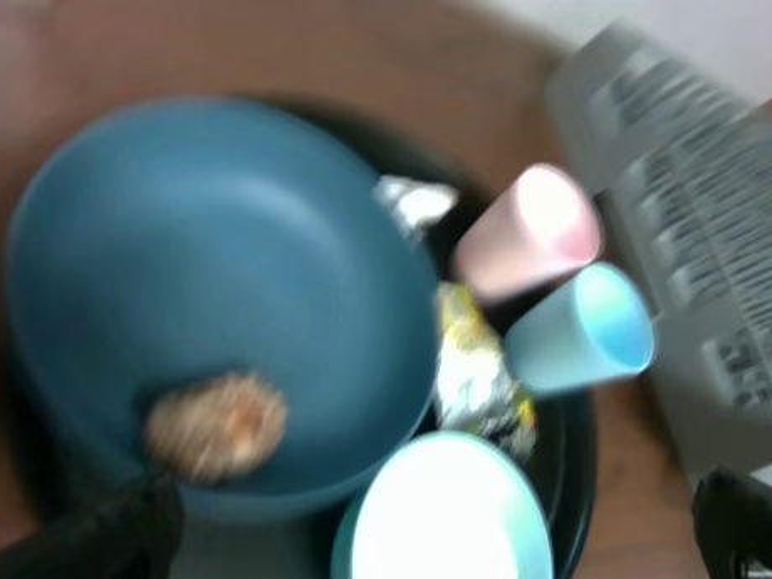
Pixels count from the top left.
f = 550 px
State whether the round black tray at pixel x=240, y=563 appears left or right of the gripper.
Left

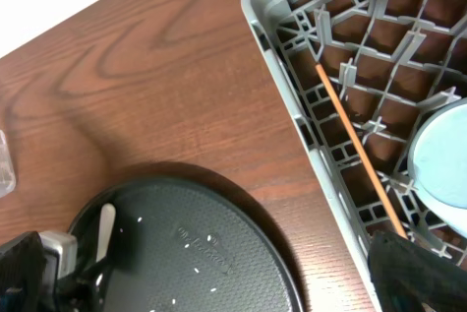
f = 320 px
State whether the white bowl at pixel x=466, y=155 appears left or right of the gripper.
Right

